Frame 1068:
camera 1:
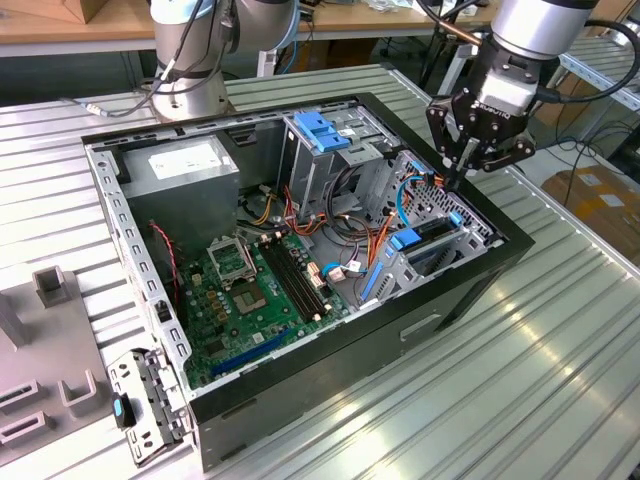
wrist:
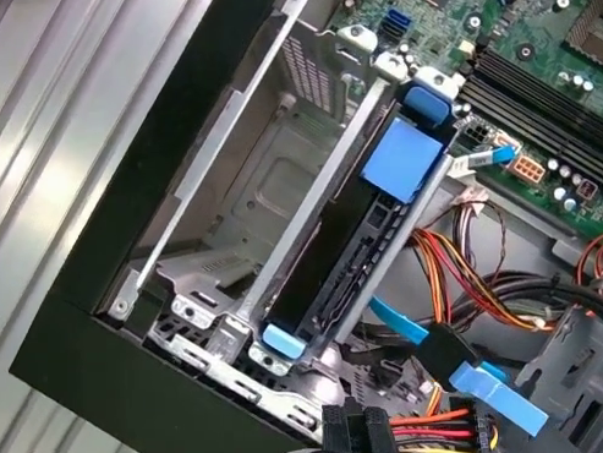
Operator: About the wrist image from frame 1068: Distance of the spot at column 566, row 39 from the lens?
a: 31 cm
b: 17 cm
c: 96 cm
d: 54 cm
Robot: a
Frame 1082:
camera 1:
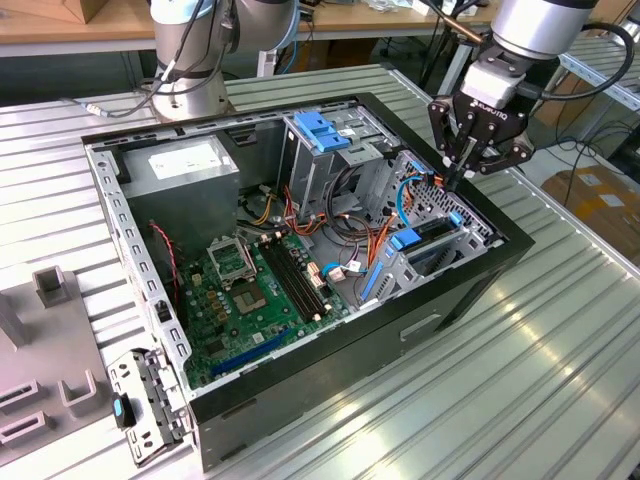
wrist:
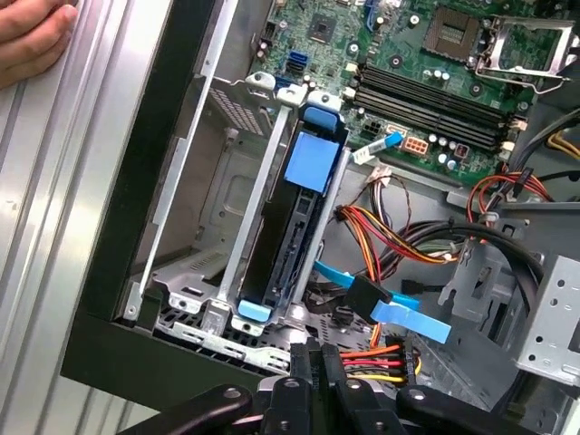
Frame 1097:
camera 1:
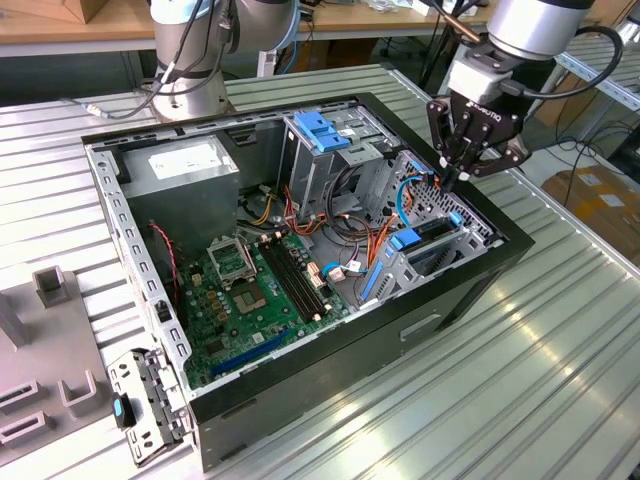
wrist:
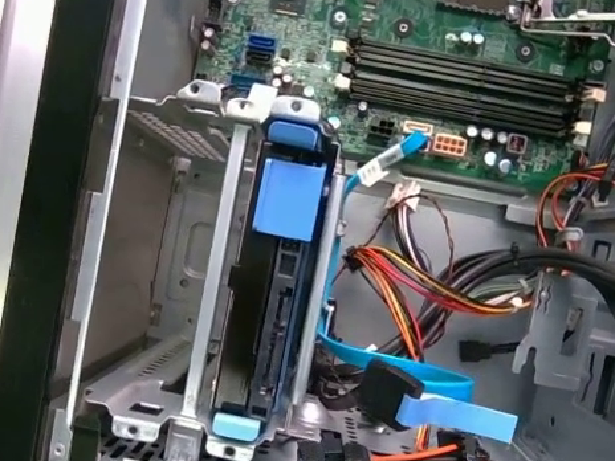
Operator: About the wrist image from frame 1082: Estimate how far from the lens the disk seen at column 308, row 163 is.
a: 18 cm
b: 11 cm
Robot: a
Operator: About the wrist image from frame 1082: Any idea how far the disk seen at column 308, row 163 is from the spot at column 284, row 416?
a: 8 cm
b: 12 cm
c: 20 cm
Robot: b
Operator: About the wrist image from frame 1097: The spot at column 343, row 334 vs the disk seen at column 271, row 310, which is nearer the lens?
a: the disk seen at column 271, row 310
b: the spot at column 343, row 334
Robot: a
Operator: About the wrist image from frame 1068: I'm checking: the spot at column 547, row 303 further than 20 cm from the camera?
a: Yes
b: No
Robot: a
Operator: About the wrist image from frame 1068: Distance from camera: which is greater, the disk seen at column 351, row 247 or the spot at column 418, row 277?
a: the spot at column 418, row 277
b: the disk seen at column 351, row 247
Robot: a
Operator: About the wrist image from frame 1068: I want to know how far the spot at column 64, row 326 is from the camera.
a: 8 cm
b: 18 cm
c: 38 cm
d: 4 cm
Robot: b
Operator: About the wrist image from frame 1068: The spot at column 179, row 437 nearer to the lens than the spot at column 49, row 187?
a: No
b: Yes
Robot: b
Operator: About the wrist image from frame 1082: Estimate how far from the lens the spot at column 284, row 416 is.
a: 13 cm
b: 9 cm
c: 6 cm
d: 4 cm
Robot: b
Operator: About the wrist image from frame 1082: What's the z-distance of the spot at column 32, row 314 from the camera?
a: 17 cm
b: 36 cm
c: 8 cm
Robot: b
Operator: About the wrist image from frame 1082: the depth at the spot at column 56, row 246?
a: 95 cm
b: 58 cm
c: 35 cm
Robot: c
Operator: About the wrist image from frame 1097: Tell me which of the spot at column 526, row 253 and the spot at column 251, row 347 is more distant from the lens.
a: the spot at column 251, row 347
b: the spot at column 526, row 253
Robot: b
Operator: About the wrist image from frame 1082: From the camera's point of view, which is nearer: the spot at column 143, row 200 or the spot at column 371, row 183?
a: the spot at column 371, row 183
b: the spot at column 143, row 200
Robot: b
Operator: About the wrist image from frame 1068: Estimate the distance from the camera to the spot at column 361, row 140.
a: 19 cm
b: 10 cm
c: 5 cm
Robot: a
